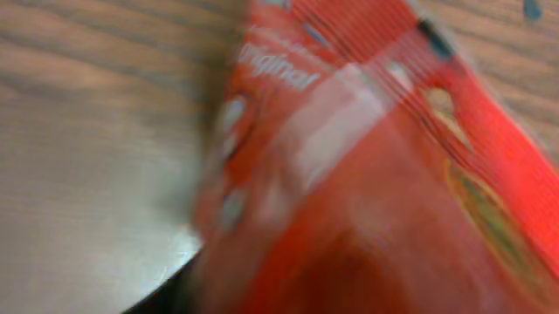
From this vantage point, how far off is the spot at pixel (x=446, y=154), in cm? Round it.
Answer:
roughly 16 centimeters
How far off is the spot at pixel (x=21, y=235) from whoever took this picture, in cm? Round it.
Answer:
roughly 13 centimeters
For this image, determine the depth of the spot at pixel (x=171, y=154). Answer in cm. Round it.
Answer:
roughly 14 centimeters
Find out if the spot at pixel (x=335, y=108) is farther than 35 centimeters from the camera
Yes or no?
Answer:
no
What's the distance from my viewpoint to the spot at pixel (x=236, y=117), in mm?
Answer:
roughly 139 millimeters
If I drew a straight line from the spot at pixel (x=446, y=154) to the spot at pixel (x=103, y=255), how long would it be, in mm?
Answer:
roughly 192 millimeters
